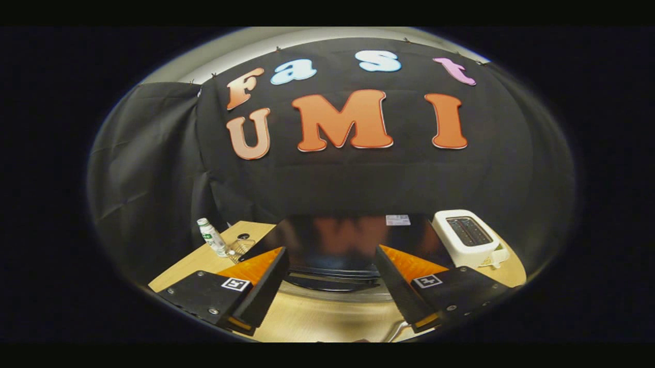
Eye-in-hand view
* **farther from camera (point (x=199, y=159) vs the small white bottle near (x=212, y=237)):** point (x=199, y=159)
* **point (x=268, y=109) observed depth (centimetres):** 70.5
